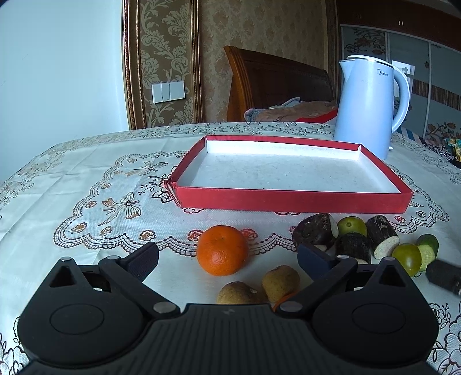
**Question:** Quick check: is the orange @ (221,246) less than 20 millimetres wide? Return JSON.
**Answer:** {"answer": false}

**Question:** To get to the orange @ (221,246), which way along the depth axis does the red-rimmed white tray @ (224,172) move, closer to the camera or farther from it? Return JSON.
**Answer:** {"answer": "closer"}

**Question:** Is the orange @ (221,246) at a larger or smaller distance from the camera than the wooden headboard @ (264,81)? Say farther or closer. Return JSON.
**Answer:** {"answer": "closer"}

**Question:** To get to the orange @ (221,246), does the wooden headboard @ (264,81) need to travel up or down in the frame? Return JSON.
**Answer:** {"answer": "down"}

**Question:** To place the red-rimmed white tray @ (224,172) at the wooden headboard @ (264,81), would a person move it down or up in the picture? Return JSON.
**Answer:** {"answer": "up"}

